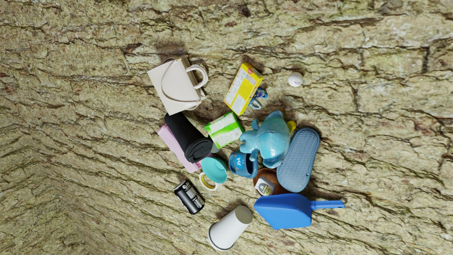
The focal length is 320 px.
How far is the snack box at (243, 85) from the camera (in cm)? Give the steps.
Edge pixels: (254, 67), (230, 109)
True span parallel to the image plane ≈ 14.5 cm
Span in the image = √((254 − 230)² + (109 − 67)²) = 48 px
Distance from the camera = focal length × true span / span in the image = 320 × 14.5 / 48 = 96.7 cm
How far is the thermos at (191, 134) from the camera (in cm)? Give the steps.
Edge pixels: (167, 113), (196, 162)
True span parallel to the image plane ≈ 20.7 cm
Span in the image = √((196 − 167)² + (162 − 113)²) = 57 px
Distance from the camera = focal length × true span / span in the image = 320 × 20.7 / 57 = 116.2 cm
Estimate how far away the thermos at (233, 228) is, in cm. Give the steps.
Edge pixels: (245, 206), (213, 247)
True span parallel to the image plane ≈ 21.9 cm
Span in the image = √((245 − 213)² + (247 − 206)²) = 52 px
Distance from the camera = focal length × true span / span in the image = 320 × 21.9 / 52 = 134.8 cm
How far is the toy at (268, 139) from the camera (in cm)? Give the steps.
Edge pixels: (273, 111), (273, 168)
True span parallel to the image plane ≈ 17.6 cm
Span in the image = 168 − 111 = 57 px
Distance from the camera = focal length × true span / span in the image = 320 × 17.6 / 57 = 98.8 cm
